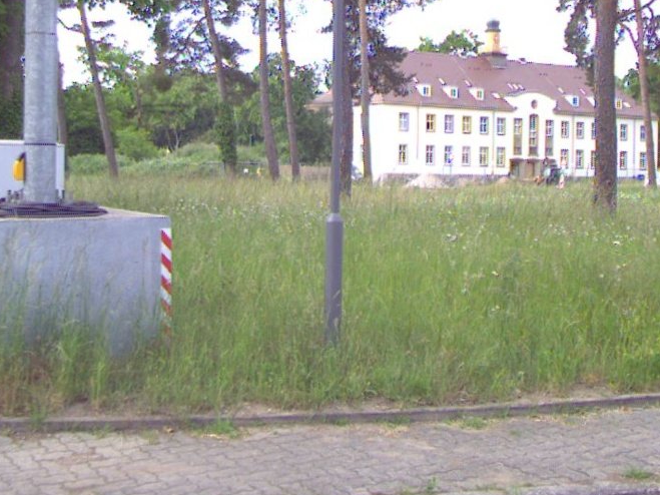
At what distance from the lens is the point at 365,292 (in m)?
7.12

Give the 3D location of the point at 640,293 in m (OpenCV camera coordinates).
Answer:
(2.33, 0.32, 7.72)

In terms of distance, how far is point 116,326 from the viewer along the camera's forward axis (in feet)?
20.7

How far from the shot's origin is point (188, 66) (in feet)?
205

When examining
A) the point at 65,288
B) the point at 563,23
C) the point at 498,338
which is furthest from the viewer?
the point at 563,23

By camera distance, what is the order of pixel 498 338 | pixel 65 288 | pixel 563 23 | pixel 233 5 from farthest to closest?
pixel 563 23 → pixel 233 5 → pixel 498 338 → pixel 65 288

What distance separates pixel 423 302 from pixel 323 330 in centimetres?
113

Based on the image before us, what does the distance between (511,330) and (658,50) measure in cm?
1395

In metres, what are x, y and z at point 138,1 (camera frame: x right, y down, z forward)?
(-3.92, -4.82, 19.60)

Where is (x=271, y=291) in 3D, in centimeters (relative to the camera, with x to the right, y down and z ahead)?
(-43, 30, 713)

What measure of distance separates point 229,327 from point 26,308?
1270 millimetres

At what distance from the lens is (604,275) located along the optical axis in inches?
319

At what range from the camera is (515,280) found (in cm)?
847

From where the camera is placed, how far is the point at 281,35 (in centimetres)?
5316

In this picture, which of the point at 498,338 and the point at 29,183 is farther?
the point at 498,338

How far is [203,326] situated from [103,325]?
0.82 m

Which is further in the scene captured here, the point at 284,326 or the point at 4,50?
the point at 4,50

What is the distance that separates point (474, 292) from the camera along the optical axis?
7.28 meters

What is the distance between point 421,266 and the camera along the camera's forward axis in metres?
7.89

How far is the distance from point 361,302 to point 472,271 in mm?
1343

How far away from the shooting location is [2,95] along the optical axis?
18.1 m

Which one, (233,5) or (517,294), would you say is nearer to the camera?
(517,294)

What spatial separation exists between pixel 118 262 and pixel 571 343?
3.14 meters
